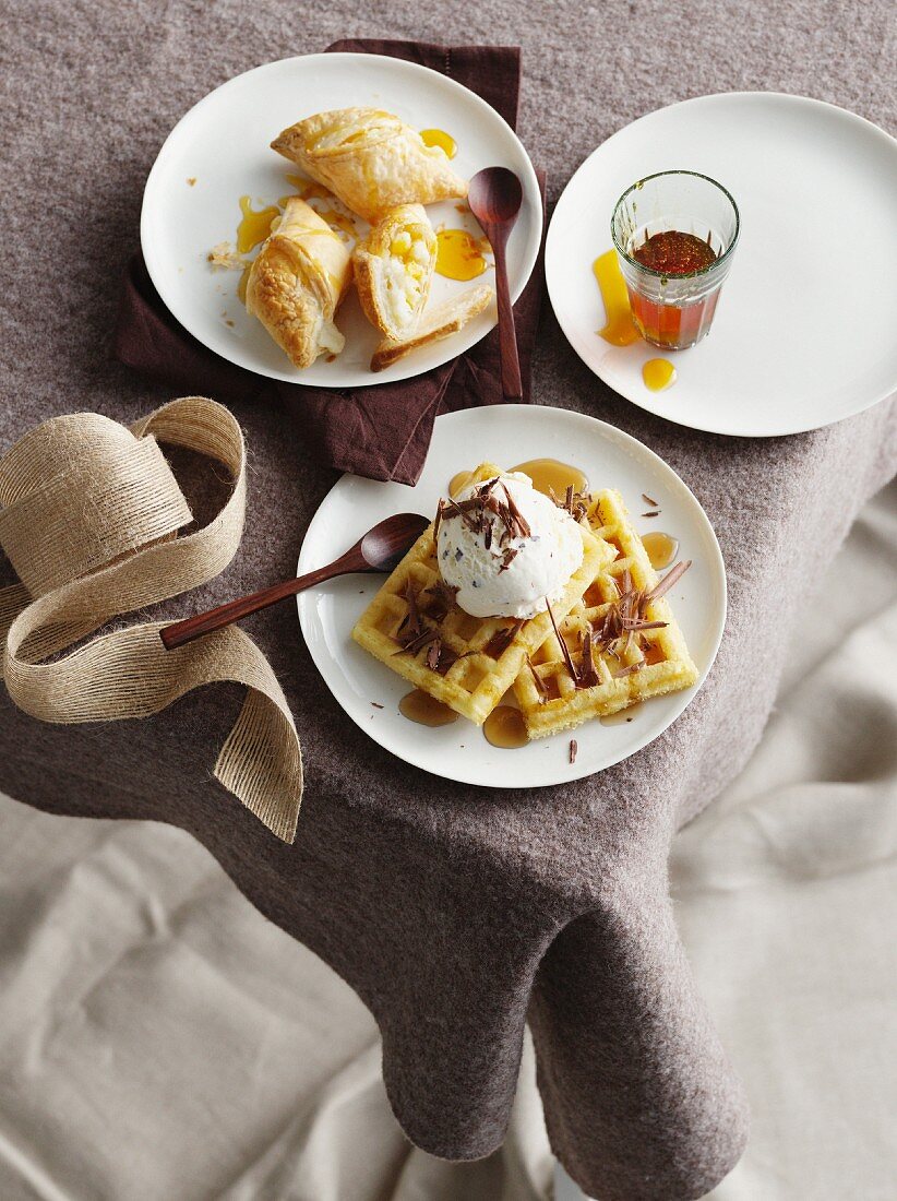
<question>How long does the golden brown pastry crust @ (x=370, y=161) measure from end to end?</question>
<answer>4.2 in</answer>
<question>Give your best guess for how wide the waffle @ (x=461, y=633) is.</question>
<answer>4.0 in</answer>
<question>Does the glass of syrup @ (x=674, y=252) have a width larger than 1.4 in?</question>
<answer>Yes</answer>
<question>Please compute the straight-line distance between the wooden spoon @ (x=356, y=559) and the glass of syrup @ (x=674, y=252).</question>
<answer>10.0 in</answer>
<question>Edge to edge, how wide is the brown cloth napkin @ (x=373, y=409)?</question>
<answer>9.2 in</answer>
